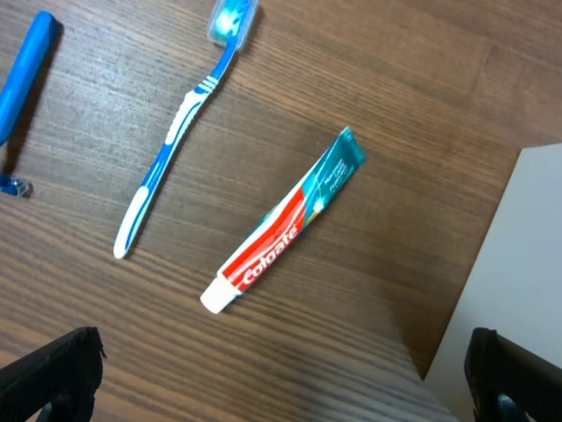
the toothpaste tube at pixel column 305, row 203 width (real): 2.3 cm
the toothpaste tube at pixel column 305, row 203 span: 14.2 cm
